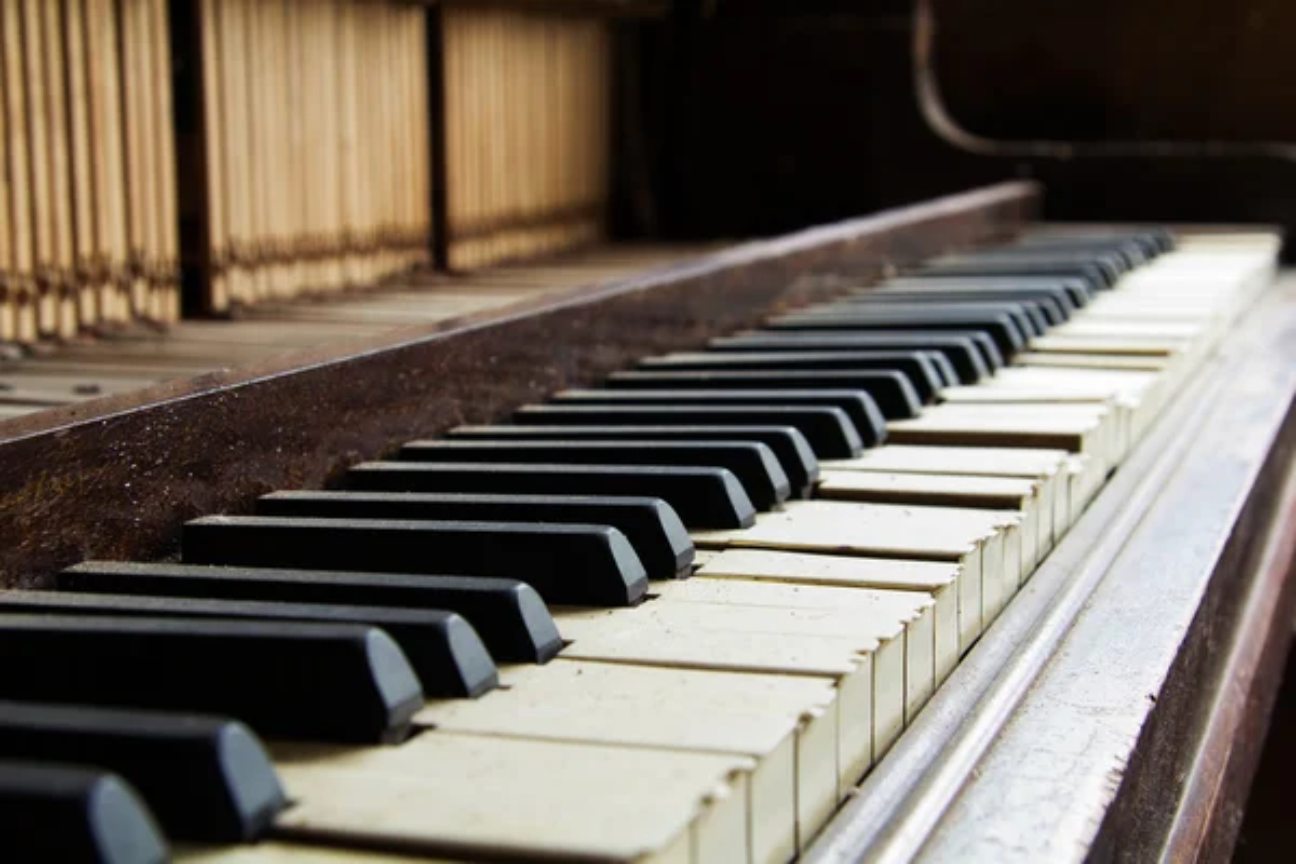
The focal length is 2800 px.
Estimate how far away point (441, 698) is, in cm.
40.0
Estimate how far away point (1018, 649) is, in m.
0.486
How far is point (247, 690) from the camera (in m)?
0.390
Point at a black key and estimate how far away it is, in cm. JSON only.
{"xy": [465, 597], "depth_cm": 42.6}
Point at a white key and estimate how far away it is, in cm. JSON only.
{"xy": [897, 541], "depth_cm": 50.0}
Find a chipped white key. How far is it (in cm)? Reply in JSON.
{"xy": [787, 631], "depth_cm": 43.2}
